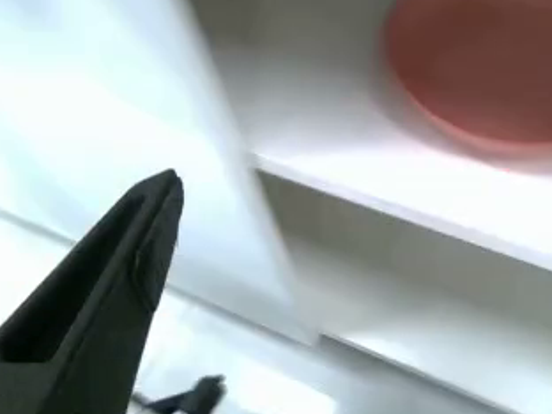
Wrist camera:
Tell me the distance from the viewpoint to the red plate at x=524, y=48. I need it in centimeters. Around 32.8 centimetres.
So how far away from us is the spot at pixel x=487, y=133 in this picture in centimeters? Around 30.6 centimetres.
Tell me how far into the scene the spot at pixel x=329, y=331 sits, measured from the camera. I need it in centimeters. Around 58.1 centimetres.
Checking: how far is the spot at pixel x=310, y=38 from my camera right now in centimeters? Around 38.4 centimetres.
How much further away from here is the spot at pixel x=342, y=218 than the spot at pixel x=248, y=62 in centimeters? Around 24.2 centimetres.
Which of these two is further from the camera: the spot at pixel x=496, y=128, the spot at pixel x=211, y=328? The spot at pixel x=211, y=328.
I need the actual distance from the red plate at x=524, y=48 to the spot at pixel x=211, y=328, not the on-screen one. I need it in centimeters. Around 53.4 centimetres.
